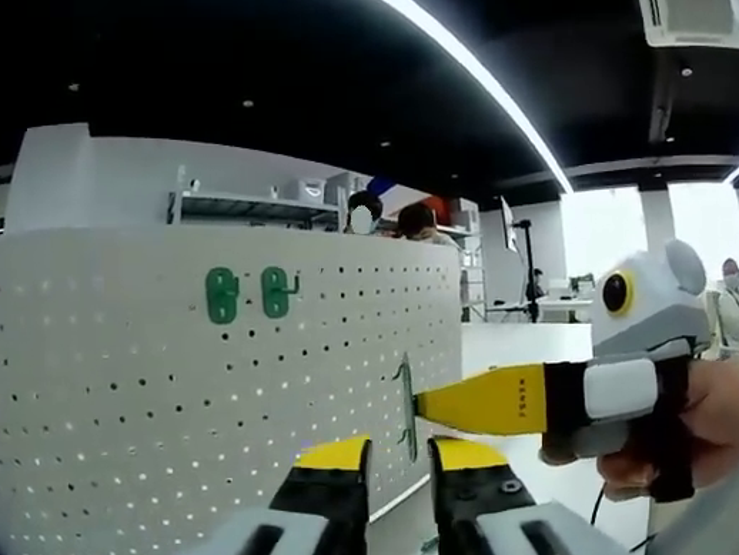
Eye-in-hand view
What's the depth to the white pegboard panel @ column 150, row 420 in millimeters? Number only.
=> 168
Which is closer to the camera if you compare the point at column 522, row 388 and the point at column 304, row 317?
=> point at column 522, row 388
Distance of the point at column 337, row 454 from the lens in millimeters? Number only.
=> 94
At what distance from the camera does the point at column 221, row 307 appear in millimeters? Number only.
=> 224
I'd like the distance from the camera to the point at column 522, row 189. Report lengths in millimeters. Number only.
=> 4934
